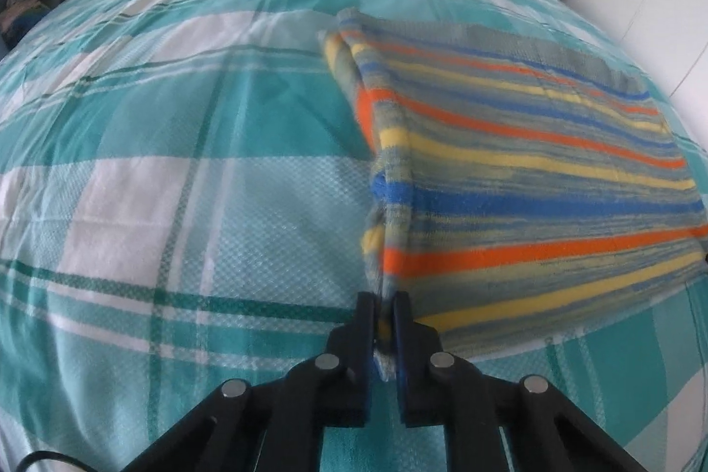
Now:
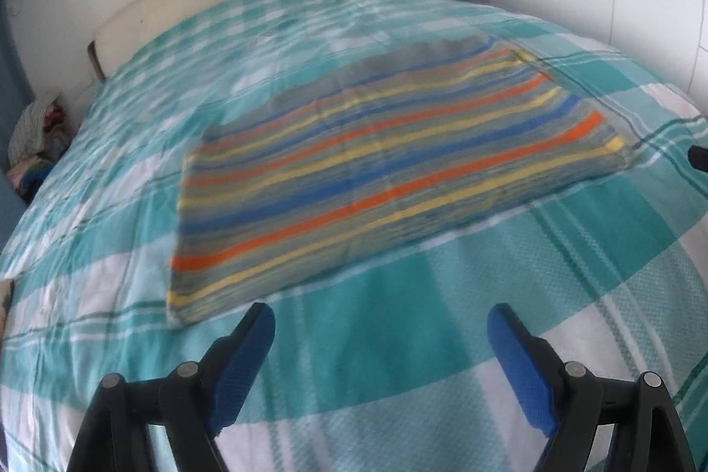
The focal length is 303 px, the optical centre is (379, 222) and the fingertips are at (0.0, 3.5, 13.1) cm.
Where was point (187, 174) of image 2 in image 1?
[375, 75]
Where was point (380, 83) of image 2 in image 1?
[584, 86]
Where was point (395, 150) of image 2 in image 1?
[626, 189]
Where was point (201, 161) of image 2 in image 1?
[384, 62]
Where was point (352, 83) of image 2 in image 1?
[554, 66]
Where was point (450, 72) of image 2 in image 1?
[625, 110]
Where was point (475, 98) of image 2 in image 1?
[651, 156]
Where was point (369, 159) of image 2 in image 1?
[613, 187]
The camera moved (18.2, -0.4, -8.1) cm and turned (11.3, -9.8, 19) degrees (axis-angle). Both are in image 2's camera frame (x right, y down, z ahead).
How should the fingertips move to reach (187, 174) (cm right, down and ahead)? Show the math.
Same point in image 1: (375, 75)
Lens distortion: too large to triangulate
Estimated depth ~ 25.0 cm
Right of the camera ~ -18.6 cm
Down from the camera ~ -4.7 cm
From the fingertips = (right, down, depth) - fingertips = (-18.6, -4.7, 25.0) - (0.0, 3.5, 13.1) = (-18.6, -8.2, 11.9) cm
If I closed now, would that point be between the fingertips? no
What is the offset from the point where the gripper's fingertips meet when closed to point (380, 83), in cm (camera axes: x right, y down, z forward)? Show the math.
Same point in image 1: (584, 86)
Lens distortion: too large to triangulate
Estimated depth ~ 29.2 cm
Right of the camera ~ 0.1 cm
Down from the camera ~ -14.6 cm
From the fingertips = (right, down, depth) - fingertips = (0.1, -14.6, 29.2) - (0.0, 3.5, 13.1) = (0.1, -18.1, 16.1) cm
If I closed now, would that point be between the fingertips? no
